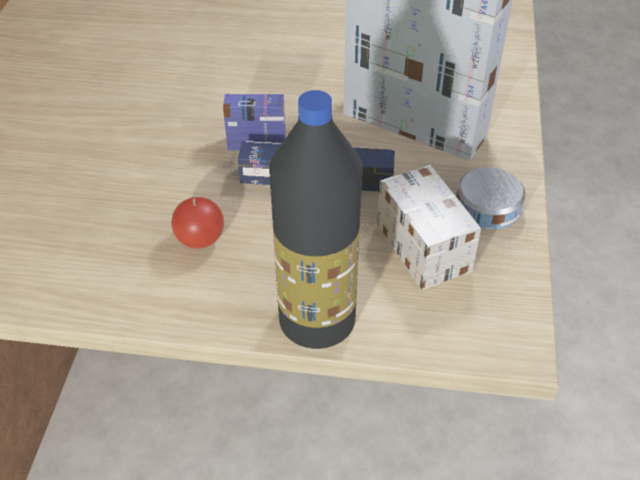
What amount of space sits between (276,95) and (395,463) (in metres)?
0.891

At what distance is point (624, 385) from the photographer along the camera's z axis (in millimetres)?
1818

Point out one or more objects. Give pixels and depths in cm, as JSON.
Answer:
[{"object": "can", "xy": [491, 197], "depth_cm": 104.2}, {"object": "box", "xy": [427, 226], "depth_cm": 95.2}]

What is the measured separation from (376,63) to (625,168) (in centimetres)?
139.4

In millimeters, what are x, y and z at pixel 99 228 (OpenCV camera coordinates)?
(-277, -14, 1057)

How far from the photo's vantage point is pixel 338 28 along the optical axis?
4.445ft

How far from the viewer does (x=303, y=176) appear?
754 mm

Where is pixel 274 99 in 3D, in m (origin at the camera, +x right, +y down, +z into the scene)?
(-0.060, -0.186, 1.110)

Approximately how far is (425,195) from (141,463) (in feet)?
3.274

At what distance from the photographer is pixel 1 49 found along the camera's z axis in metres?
1.319

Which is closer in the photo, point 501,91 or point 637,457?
point 501,91

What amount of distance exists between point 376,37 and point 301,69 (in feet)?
0.724

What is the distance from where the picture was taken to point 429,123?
3.717ft

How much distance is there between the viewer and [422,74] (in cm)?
108.4

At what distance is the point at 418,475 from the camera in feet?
5.504

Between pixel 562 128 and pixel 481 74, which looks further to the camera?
pixel 562 128

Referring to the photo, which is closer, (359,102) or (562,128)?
(359,102)

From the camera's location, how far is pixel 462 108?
1086mm
